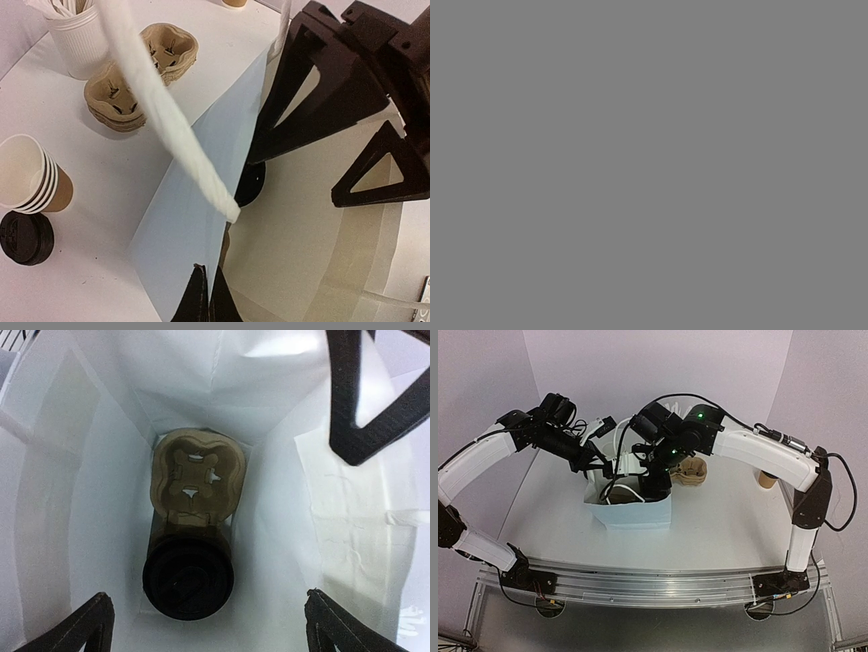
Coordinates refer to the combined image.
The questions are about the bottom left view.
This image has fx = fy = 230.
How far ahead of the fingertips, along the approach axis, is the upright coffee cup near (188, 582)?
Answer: ~0.093 m
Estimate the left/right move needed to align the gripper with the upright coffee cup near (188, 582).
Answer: left by 0.020 m
